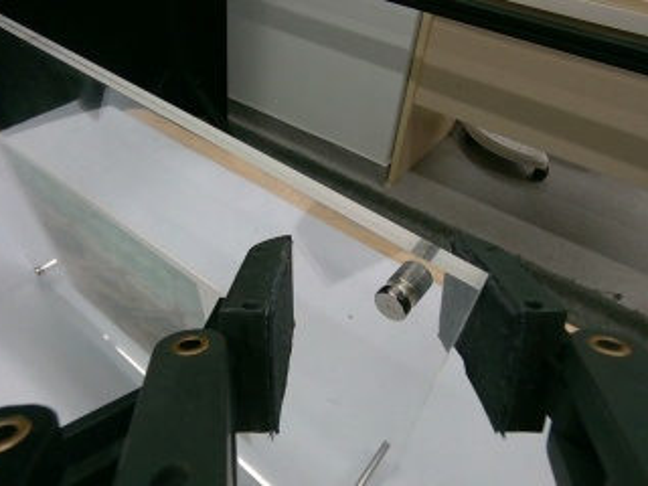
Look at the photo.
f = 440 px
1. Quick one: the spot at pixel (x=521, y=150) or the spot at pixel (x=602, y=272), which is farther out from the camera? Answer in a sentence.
Of the spot at pixel (x=602, y=272) and the spot at pixel (x=521, y=150), the more remote from the camera is the spot at pixel (x=521, y=150).
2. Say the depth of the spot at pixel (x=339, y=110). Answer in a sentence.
The camera is separated from the spot at pixel (x=339, y=110) by 1.58 metres.
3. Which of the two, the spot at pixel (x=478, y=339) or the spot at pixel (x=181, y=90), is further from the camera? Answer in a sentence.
Of the spot at pixel (x=478, y=339) and the spot at pixel (x=181, y=90), the one with the larger depth is the spot at pixel (x=181, y=90).
